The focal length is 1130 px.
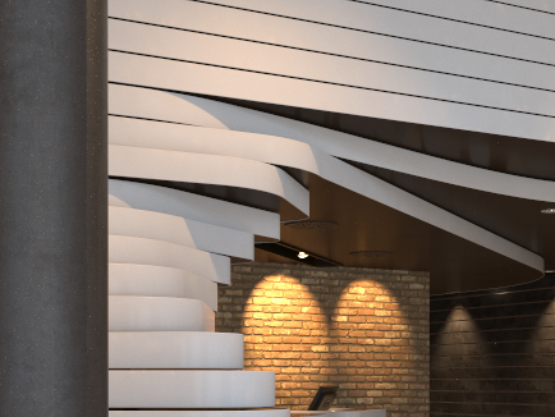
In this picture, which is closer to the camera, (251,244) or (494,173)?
(251,244)

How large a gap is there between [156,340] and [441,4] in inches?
142

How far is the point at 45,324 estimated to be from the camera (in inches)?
97.2

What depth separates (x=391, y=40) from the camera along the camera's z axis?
24.6 ft

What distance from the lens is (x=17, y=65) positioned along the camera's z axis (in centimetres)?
254

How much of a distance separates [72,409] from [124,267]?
3.21m

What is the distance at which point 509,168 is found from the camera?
9.08m

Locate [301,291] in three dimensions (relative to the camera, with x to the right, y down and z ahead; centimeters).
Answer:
(27, 93, 1275)

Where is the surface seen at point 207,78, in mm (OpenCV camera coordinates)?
(-408, -744, 6810)

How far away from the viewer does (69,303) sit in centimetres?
251

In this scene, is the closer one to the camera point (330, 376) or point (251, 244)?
point (251, 244)

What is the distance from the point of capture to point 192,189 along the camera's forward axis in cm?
684

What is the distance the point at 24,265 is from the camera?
2.48m

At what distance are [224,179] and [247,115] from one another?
0.59 m

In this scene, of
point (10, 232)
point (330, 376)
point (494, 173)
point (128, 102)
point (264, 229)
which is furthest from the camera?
point (330, 376)

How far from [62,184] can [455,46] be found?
18.3ft

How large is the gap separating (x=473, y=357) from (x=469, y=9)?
989 cm

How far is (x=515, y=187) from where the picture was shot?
9.29m

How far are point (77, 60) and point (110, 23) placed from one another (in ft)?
13.2

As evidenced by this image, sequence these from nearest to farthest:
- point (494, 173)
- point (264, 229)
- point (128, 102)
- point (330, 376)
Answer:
point (128, 102) → point (264, 229) → point (494, 173) → point (330, 376)

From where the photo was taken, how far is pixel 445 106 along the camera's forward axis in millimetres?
7658

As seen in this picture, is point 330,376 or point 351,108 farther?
point 330,376

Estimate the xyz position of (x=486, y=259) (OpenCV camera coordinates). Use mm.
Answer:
(2254, 549, 12243)
